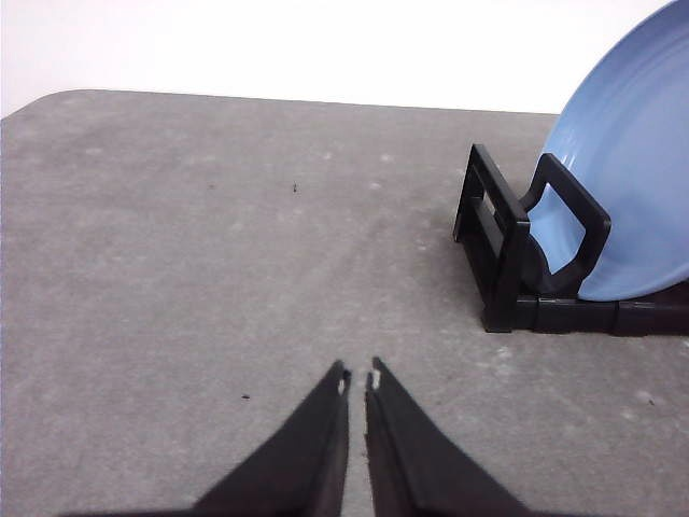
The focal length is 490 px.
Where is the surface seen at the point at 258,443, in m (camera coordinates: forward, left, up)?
(0.234, 0.047, -0.088)

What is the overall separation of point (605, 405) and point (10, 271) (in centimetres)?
38.4

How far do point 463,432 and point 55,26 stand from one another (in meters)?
0.737

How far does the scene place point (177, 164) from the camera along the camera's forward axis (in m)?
0.500

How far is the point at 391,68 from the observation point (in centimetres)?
68.6

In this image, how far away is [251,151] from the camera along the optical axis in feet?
1.770

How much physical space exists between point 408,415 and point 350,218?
33.8 cm

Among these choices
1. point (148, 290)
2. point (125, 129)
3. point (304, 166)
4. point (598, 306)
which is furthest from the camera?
point (125, 129)

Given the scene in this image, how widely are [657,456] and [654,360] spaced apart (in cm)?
7.6

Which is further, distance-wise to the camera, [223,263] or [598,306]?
[223,263]

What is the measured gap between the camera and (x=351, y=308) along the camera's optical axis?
323 mm

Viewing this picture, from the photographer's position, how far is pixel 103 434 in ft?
0.764

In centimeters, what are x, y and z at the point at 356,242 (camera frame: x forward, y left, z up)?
(39.2, 0.1, 1.2)

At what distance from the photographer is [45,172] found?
46.5 cm

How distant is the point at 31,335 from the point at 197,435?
129 mm

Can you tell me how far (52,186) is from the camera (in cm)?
44.2

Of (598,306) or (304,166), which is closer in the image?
(598,306)

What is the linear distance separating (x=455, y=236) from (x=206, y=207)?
21.6 centimetres

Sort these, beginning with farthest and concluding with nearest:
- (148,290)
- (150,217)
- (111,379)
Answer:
1. (150,217)
2. (148,290)
3. (111,379)

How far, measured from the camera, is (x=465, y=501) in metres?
0.070

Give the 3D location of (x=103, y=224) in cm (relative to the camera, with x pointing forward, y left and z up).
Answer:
(39.3, 20.3, 2.7)

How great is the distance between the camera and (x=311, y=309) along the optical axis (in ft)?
1.046

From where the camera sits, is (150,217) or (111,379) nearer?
(111,379)
